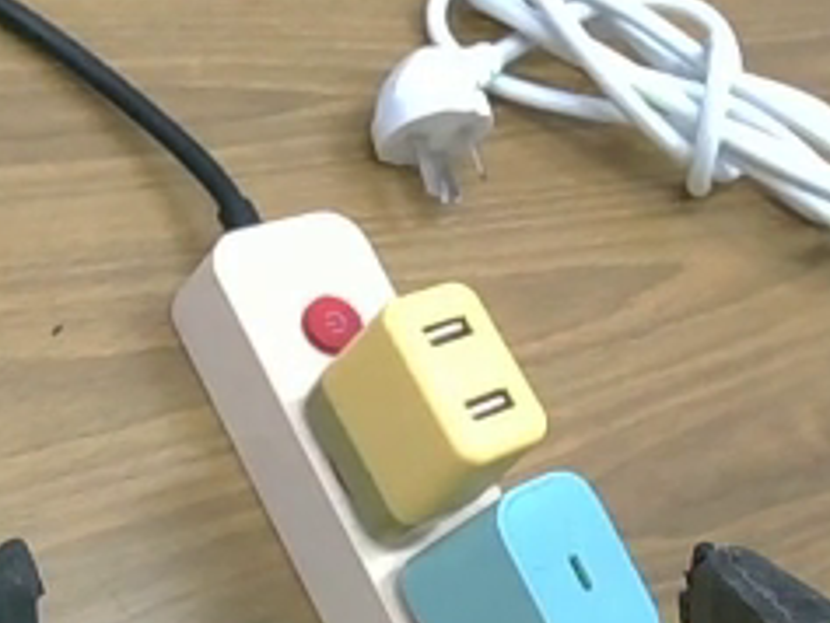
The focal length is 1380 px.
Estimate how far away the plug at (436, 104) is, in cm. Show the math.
Actual size ≈ 3.9 cm
Edge pixels: (421, 179), (448, 46)
Size in pixels = sqrt((448 - 421)^2 + (179 - 46)^2) = 136 px
Distance from the camera = focal length * actual size / size in pixels = 1380 * 3.9 / 136 = 39.6 cm
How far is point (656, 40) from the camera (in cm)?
44.6
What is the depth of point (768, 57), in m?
0.526
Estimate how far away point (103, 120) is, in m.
0.364
